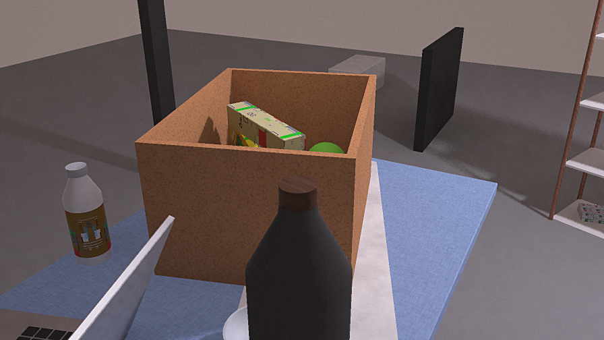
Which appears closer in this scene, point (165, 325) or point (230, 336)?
point (230, 336)

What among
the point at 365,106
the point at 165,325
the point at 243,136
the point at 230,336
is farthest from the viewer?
the point at 243,136

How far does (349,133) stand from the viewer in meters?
1.06

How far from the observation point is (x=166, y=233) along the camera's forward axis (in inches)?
23.58

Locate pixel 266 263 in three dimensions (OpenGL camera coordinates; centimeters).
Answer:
(-2.7, -7.1, -40.2)

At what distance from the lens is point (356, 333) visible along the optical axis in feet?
2.26

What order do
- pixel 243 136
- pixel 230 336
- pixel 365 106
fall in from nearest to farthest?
pixel 230 336
pixel 365 106
pixel 243 136

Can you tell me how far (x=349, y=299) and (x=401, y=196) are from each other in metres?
0.63

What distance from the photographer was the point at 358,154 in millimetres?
695

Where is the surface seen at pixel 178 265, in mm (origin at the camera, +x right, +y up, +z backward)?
(-186, -143, -789)

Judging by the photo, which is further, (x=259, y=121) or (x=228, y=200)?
(x=259, y=121)

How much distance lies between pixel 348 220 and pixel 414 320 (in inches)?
6.51

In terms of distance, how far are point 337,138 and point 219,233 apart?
405 millimetres

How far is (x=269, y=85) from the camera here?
105.1 cm

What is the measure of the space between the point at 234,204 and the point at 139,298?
0.17 meters

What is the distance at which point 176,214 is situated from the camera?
29.49 inches

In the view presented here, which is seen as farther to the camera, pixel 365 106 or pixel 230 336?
pixel 365 106

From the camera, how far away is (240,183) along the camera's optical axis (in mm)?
707

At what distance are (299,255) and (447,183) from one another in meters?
0.76

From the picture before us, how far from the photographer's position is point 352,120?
1049 mm

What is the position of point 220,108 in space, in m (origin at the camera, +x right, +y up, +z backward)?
(-0.156, 0.116, -1.002)

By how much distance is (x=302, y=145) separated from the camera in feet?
2.69

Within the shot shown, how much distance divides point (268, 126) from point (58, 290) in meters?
0.40
